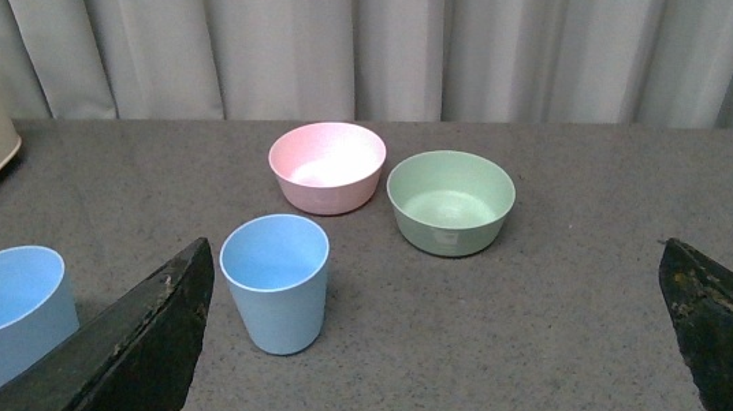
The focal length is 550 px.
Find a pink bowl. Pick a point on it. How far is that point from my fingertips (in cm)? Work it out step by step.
Where the fingertips would meet: at (423, 252), depth ≈ 10.0 cm
Pink bowl: at (327, 164), depth ≈ 61.6 cm
Ahead = object depth − fingertip depth = 61.6 − 10.0 = 51.6 cm
Right of the fingertips ≈ -6.8 cm
Down from the fingertips ≈ 1.6 cm
Distance = √(ahead² + right² + down²) = √(51.6² + (-6.8)² + 1.6²) = 52.1 cm
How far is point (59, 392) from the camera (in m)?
0.06
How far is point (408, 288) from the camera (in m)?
0.46
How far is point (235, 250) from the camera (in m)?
0.40
